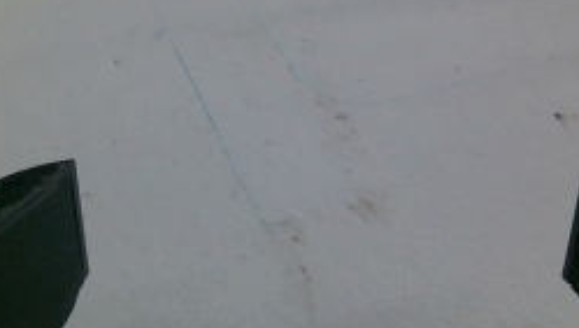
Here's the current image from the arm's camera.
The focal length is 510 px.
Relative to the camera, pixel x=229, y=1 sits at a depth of 30.8 cm.
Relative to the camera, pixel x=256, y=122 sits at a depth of 23.4 cm.
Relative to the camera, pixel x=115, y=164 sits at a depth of 20.8 cm.
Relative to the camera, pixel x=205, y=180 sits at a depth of 20.7 cm.
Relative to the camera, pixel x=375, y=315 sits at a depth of 17.4 cm.
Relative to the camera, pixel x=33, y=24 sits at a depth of 27.1 cm.
